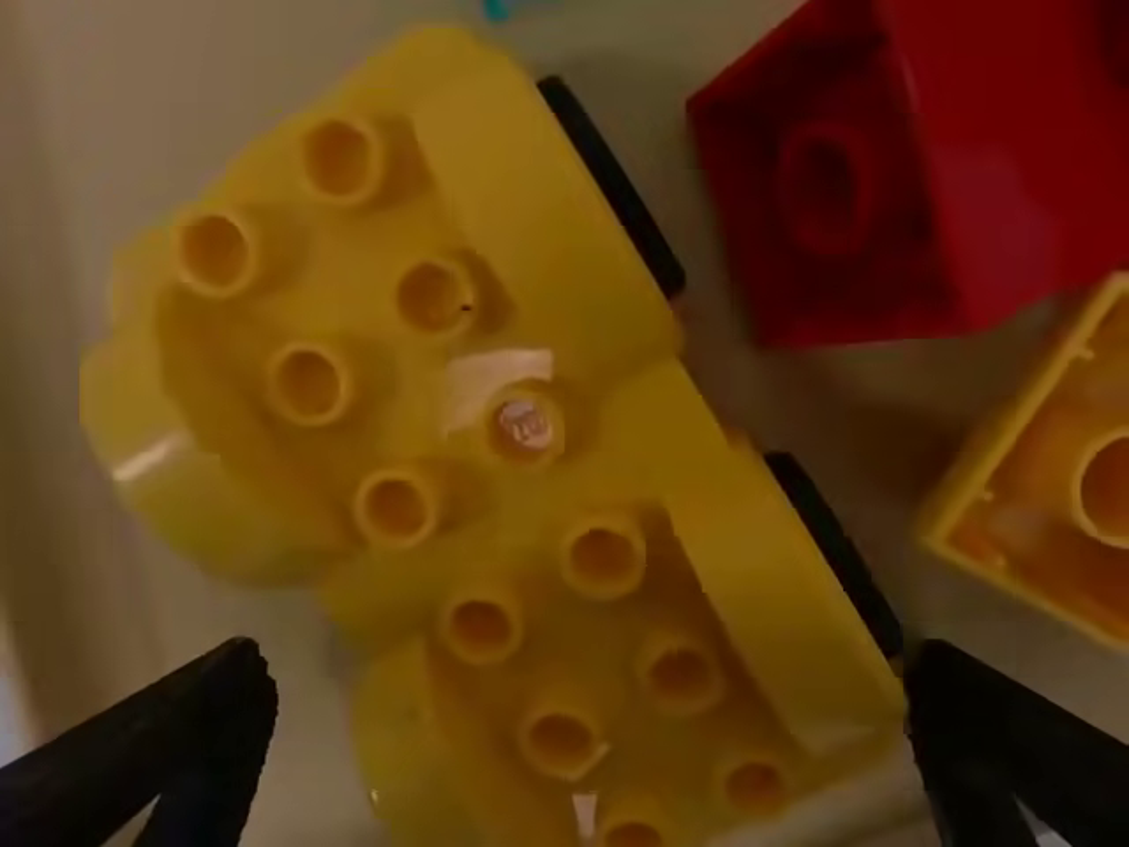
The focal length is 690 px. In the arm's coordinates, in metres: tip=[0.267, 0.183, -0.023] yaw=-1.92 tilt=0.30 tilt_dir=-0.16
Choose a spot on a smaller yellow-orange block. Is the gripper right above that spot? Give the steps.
Smaller yellow-orange block: pixel (1032, 502)
Where the gripper would land: (583, 680)
Gap right in the image ≈ 0.051 m
Gap up in the image ≈ 0.028 m
Image right, in the arm's axes = (cos(yaw), sin(yaw)) = (cos(-1.92), sin(-1.92)) = (-0.342, -0.940)
Image up, in the arm's axes = (-sin(yaw), cos(yaw)) = (0.940, -0.342)
Move = gap right · image right + gap up · image up = 0.051 · (-0.342, -0.940) + 0.028 · (0.940, -0.342) = (0.009, -0.058) m
Goal = tip + move = (0.267, 0.183) + (0.009, -0.058) = (0.276, 0.125) m
Length of the move = √(0.009² + (-0.058)²) = 0.059 m
Lined up (within 0.02 m)? 0.059 ≥ 0.02, so no
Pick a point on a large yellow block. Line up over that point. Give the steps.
Large yellow block: pixel (441, 371)
Where the gripper would land: (583, 680)
Gap right in the image ≈ -0.013 m
Gap up in the image ≈ 0.044 m
Image right, in the arm's axes = (cos(yaw), sin(yaw)) = (cos(-1.92), sin(-1.92)) = (-0.342, -0.940)
Image up, in the arm's axes = (-sin(yaw), cos(yaw)) = (0.940, -0.342)
Move = gap right · image right + gap up · image up = -0.013 · (-0.342, -0.940) + 0.044 · (0.940, -0.342) = (0.046, -0.003) m
Goal = tip + move = (0.267, 0.183) + (0.046, -0.003) = (0.313, 0.180) m
Length of the move = √(0.046² + (-0.003)²) = 0.046 m
Lined up before the move (within 0.02 m)? 0.046 ≥ 0.02, so no
